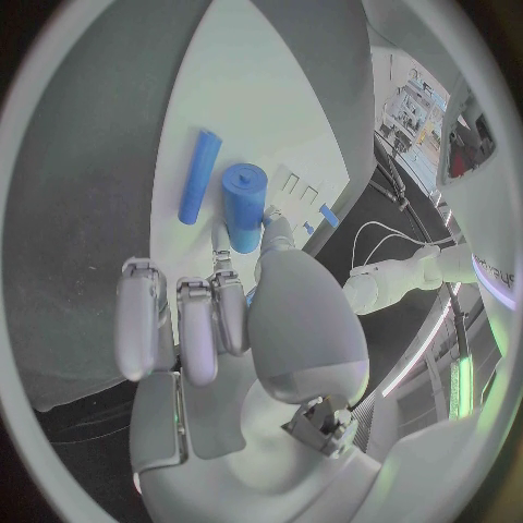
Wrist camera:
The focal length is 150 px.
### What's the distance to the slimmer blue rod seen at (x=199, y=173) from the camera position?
7.7 cm

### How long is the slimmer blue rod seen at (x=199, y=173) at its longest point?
5.1 cm

